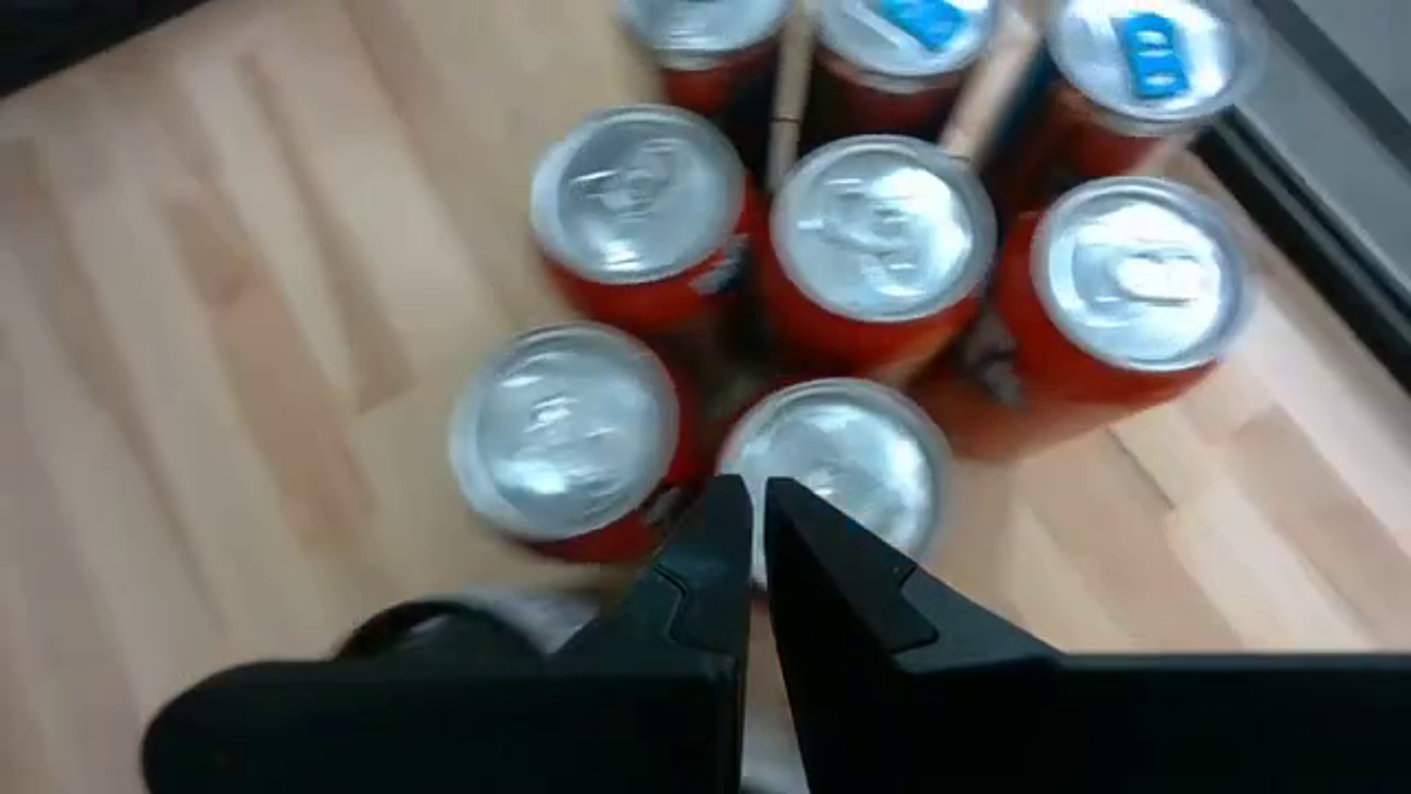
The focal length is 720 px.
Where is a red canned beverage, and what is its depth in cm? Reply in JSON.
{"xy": [898, 47], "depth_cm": 19.0}
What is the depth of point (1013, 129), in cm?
21.8
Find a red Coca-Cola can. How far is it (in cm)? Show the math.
Position in the image: (874, 267)
Opposite edges: (773, 244), (987, 270)
Span in the image = sqrt((987 - 773)**2 + (270 - 244)**2) = 216 px
Real span ~ 5.6 cm
Distance = focal length * real span / span in the image = 720 * 5.6 / 216 = 18.7 cm
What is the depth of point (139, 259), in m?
0.380
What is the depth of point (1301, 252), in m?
0.350
